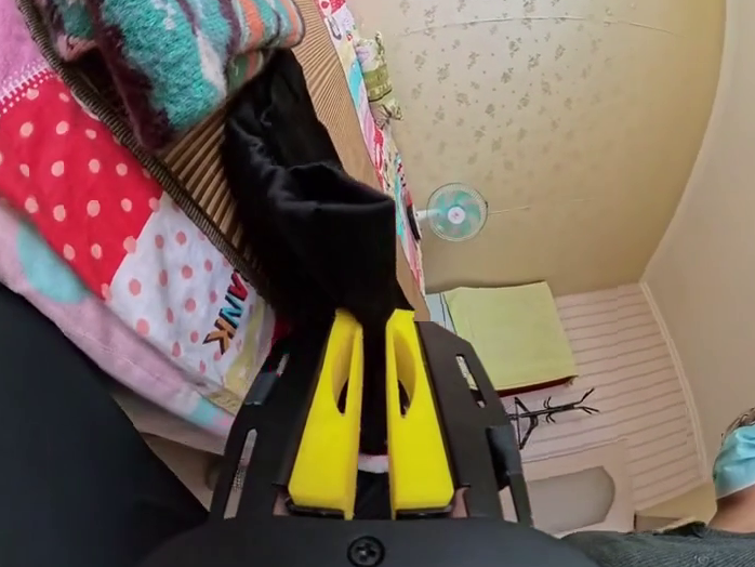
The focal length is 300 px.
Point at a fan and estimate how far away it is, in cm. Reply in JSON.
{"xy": [457, 212], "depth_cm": 219.4}
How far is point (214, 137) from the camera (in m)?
0.260
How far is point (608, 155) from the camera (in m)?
1.995
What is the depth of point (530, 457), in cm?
272.0
